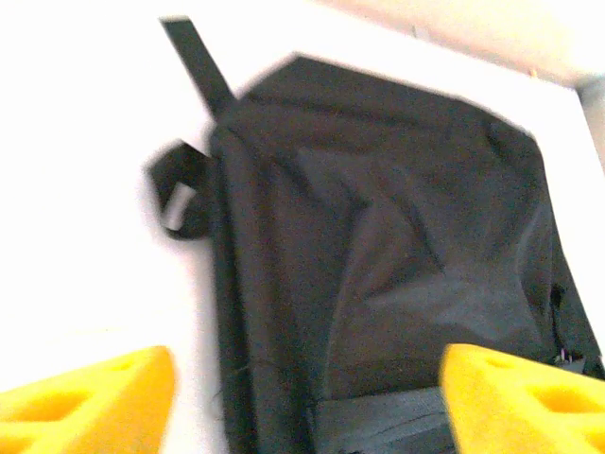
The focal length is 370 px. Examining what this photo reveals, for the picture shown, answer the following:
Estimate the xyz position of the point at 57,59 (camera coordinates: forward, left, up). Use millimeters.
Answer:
(245, 164, 111)

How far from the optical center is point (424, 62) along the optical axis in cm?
43.2

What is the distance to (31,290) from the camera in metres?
0.206

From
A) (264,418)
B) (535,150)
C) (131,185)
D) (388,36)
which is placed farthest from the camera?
(388,36)

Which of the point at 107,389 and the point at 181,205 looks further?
the point at 181,205

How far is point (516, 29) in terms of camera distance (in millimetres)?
498

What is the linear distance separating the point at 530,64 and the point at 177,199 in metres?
0.594

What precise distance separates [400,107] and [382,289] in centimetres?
14.6

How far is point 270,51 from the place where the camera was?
328 mm

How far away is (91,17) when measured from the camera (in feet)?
0.862

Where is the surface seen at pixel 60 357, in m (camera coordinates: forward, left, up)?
(0.204, 0.134, -0.073)

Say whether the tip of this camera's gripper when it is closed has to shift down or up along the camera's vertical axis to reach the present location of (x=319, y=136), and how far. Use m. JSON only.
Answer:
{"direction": "up", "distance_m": 0.093}

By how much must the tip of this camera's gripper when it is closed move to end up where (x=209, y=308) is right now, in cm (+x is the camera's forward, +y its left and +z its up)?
(15.4, 6.4, -2.0)

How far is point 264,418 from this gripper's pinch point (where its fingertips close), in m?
0.122

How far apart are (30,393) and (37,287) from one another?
0.559 ft

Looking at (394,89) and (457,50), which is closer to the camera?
(394,89)

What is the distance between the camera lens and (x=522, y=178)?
300mm

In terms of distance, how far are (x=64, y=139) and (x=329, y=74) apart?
179 mm

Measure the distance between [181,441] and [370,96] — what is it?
0.844ft

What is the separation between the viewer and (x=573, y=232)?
18.84 inches

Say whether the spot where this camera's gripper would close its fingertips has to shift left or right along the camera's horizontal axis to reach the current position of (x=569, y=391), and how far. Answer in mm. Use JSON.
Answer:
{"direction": "right", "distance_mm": 49}

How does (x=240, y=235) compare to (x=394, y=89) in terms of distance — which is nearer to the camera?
(x=240, y=235)

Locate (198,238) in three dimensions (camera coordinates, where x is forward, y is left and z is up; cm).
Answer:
(25.1, 7.1, -0.8)

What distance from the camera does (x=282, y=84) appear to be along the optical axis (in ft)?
0.802

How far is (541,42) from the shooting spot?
0.528m

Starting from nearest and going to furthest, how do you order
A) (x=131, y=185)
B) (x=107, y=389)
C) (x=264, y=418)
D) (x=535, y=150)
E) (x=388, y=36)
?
1. (x=107, y=389)
2. (x=264, y=418)
3. (x=131, y=185)
4. (x=535, y=150)
5. (x=388, y=36)

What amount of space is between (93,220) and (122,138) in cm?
6.0
